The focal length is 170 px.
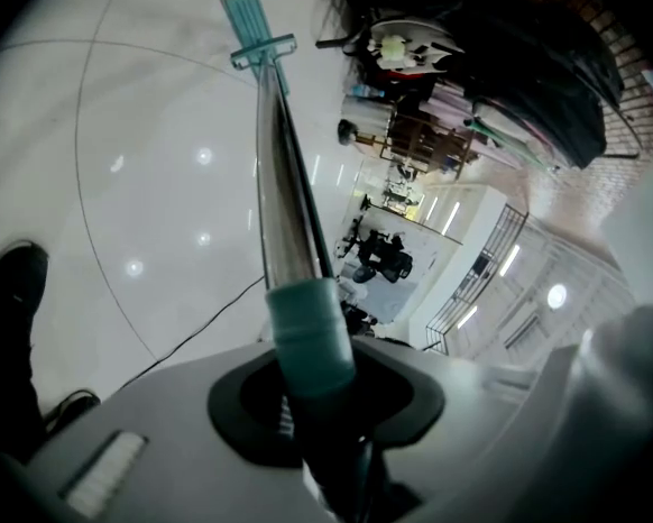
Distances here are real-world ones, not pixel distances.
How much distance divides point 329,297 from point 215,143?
463 mm

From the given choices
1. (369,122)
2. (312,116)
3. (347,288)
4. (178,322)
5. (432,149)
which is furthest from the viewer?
(347,288)

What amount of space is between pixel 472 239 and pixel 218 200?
4580 mm

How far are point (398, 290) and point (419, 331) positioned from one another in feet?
6.396

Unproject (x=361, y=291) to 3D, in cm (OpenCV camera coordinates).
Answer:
(75.9, 63.8, 357.4)

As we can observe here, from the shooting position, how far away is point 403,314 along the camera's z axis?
14.147ft

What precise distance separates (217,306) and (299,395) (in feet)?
2.128

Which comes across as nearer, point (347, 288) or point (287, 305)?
point (287, 305)

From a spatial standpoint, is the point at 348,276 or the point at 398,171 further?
the point at 398,171

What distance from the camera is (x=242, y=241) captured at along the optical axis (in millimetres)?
573

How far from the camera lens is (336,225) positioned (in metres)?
1.723

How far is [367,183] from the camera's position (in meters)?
2.387

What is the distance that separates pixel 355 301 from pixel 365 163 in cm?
253.5

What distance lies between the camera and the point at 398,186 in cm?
487.1

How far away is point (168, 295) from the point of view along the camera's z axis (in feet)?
1.131

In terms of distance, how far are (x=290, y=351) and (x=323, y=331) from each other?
1.8 cm

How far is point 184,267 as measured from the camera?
37.3 cm

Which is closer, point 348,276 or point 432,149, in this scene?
point 432,149

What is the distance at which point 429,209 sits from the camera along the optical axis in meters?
5.071

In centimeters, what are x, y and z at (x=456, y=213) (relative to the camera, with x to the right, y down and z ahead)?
(365.5, -132.5, 405.4)

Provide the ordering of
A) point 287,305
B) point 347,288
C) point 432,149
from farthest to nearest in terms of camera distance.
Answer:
point 347,288 → point 432,149 → point 287,305

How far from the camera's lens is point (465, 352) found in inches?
161.25

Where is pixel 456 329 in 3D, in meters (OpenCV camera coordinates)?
(4.385, 2.292, 4.765)
